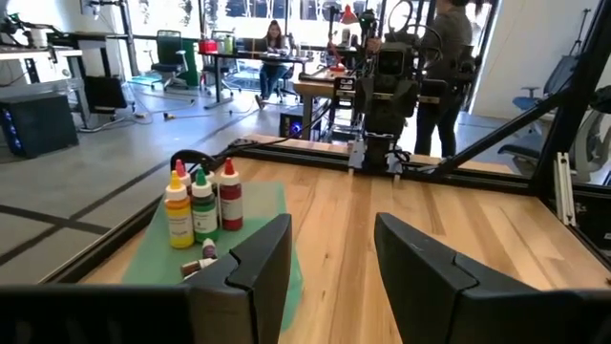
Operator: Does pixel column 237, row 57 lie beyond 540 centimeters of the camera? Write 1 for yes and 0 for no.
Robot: 0
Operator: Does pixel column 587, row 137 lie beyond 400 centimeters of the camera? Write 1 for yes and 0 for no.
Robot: 0
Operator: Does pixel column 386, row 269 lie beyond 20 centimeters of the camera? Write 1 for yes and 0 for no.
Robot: 0
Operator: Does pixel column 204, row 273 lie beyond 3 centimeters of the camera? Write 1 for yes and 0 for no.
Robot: 1
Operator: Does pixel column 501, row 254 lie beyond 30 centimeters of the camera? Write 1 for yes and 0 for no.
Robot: 1
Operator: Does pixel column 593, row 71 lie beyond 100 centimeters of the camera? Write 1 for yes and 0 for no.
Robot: 0
